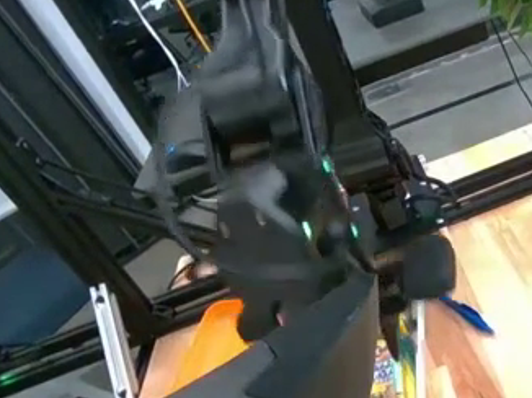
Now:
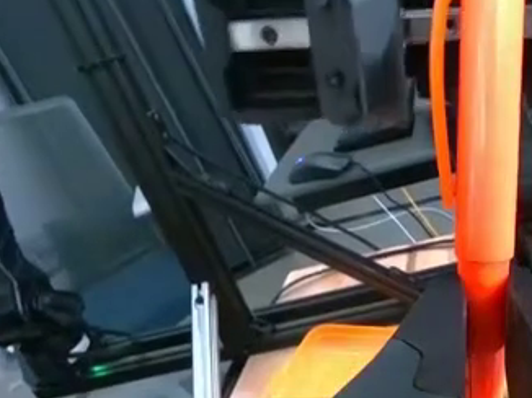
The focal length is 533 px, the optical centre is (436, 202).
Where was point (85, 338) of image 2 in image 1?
out of view
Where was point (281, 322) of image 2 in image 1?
[180, 304]
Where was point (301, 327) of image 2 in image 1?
[199, 306]
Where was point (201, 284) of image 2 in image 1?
[99, 286]
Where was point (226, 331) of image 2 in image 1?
[130, 322]
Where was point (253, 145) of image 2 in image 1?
[115, 123]
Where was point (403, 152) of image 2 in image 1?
hidden
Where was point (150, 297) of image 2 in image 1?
[33, 300]
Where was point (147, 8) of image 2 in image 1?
out of view
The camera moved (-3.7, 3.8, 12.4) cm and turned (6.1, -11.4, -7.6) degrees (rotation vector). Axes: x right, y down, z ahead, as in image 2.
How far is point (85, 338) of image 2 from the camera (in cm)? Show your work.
In image 1: out of view, so can't triangulate
Depth by eye: about 68.6 cm
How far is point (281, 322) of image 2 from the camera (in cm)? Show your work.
In image 1: (180, 304)
Lens distortion: small
With the camera's turn undone = (180, 304) rotated by (-6.1, 11.4, 7.6) degrees = (282, 328)
Disparity in y = 328 - 322 = 6 px, too small to triangulate
Depth by eye: about 65.5 cm
